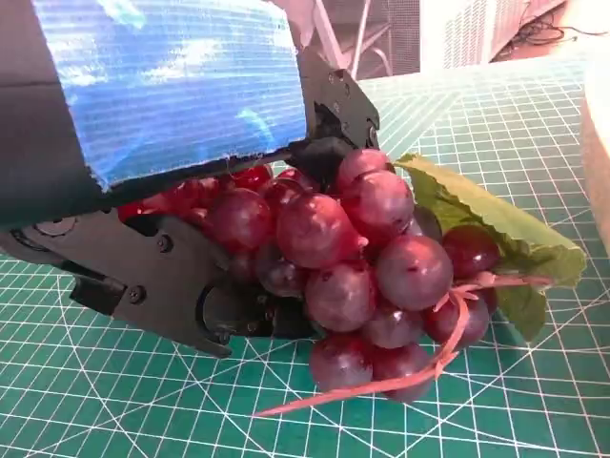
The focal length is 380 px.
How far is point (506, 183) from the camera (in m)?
0.179
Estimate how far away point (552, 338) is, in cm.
11.7
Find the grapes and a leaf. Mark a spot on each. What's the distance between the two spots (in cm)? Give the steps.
Grapes: pixel (353, 278), depth: about 9.1 cm
Leaf: pixel (496, 230), depth: about 10.0 cm
Gap across the image: about 4.1 cm
Depth gap = 10.0 - 9.1 = 0.9 cm
Total distance = sqrt(gap across the image^2 + depth gap^2) = sqrt(4.1^2 + 0.9^2) = 4.2 cm
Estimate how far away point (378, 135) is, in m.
0.241
